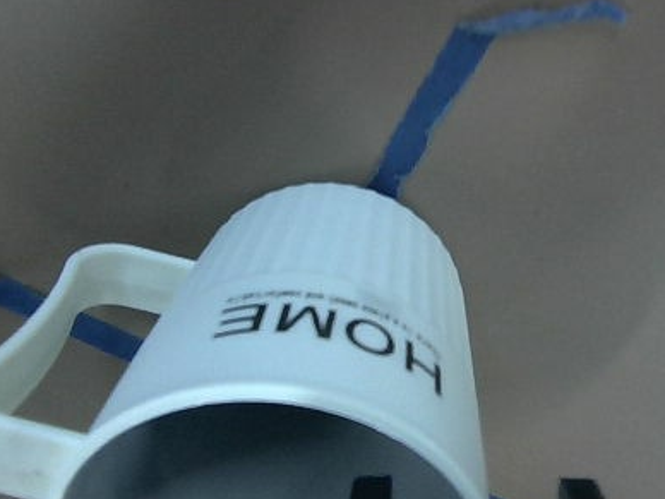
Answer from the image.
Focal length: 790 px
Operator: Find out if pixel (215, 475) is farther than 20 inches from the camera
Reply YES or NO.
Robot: NO
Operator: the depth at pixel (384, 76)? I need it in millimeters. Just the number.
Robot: 210
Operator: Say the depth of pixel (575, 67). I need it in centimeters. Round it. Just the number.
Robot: 20
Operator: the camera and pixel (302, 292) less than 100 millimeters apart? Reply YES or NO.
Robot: NO
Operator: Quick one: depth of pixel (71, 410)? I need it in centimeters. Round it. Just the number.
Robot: 27
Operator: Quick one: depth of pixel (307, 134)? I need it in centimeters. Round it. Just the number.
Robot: 22
